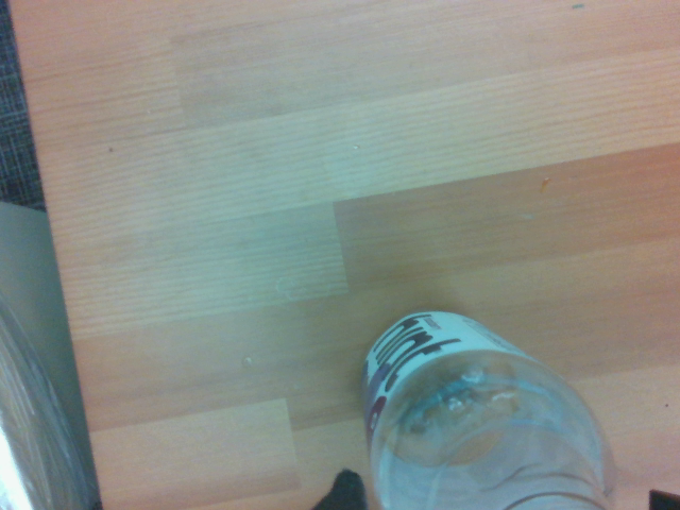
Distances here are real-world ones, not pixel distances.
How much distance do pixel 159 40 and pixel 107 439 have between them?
19.0 cm

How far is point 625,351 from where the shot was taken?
310mm

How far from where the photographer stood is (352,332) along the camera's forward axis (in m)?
0.309

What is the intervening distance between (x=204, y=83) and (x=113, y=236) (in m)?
0.084

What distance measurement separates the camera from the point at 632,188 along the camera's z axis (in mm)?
308

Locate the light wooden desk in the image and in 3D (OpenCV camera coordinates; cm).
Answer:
(235, 243), at (-5.0, -0.6, 30.7)

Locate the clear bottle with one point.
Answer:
[488,436]

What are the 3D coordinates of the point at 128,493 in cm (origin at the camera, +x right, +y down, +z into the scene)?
(-10.1, 11.3, 31.0)

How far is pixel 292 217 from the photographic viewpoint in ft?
1.007

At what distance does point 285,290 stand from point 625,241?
16.4 cm

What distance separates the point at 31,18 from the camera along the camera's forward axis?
0.998 ft

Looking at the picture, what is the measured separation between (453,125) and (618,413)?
0.521 feet

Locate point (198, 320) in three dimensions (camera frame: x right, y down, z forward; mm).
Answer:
(-68, 31, 308)

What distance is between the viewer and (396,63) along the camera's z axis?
1.002 ft

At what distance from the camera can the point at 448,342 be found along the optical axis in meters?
0.228

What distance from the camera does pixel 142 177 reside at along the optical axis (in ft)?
1.004
